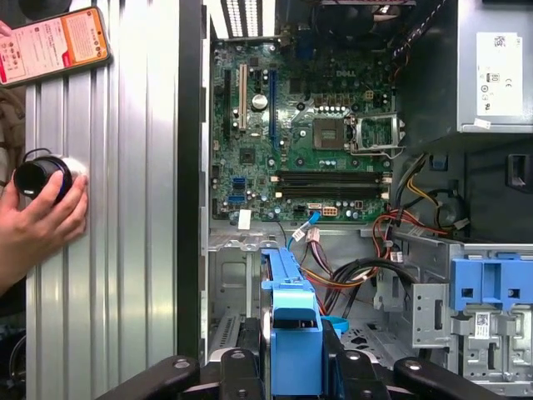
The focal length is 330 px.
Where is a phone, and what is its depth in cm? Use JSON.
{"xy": [54, 46], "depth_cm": 45.9}
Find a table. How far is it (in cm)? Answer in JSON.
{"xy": [125, 209], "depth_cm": 46.8}
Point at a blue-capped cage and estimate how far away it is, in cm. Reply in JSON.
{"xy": [491, 287], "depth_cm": 30.3}
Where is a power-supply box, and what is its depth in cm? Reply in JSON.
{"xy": [500, 74], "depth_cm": 30.7}
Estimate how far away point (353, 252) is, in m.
0.463
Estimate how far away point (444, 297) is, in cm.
30.5
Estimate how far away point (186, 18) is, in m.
0.292
